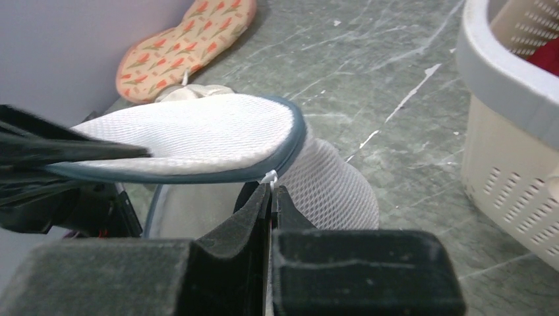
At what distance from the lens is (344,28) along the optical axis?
0.44 meters

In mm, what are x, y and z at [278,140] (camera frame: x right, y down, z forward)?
(-3, -9, 162)

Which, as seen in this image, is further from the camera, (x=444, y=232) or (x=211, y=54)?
(x=211, y=54)

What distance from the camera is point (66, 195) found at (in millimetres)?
377

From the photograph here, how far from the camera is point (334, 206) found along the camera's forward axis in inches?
7.63

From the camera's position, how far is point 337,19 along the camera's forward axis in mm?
453

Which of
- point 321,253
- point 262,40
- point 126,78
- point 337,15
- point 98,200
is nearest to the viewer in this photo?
point 321,253

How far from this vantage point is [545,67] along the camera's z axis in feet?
0.58

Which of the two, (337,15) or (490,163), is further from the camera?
(337,15)

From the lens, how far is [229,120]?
0.17 meters

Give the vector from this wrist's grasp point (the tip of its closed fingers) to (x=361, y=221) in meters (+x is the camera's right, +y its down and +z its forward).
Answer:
(0.064, 0.030, 0.066)

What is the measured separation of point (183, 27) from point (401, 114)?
1.604 ft

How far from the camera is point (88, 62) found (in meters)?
0.58

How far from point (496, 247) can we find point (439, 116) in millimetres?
143

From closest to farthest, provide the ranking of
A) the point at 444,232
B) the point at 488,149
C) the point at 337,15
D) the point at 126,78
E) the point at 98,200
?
the point at 488,149, the point at 444,232, the point at 98,200, the point at 337,15, the point at 126,78

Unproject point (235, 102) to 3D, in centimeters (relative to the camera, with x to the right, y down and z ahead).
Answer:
(-3.4, -3.7, 19.4)

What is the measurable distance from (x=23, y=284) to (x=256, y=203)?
0.08 m

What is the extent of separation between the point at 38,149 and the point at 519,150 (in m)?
0.22

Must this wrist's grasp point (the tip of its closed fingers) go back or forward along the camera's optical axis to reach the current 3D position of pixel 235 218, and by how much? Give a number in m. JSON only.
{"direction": "back", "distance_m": 0.053}

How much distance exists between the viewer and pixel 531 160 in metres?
0.14

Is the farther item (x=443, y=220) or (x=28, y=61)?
(x=28, y=61)

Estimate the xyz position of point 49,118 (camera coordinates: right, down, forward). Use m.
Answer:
(-0.489, -0.080, 0.589)

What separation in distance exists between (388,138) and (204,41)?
1.281 ft

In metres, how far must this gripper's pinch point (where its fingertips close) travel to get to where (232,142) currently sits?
0.04

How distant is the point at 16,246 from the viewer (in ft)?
1.60

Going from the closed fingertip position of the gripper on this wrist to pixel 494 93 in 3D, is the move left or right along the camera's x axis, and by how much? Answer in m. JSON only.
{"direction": "right", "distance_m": 0.092}

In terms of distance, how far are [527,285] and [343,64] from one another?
314 millimetres
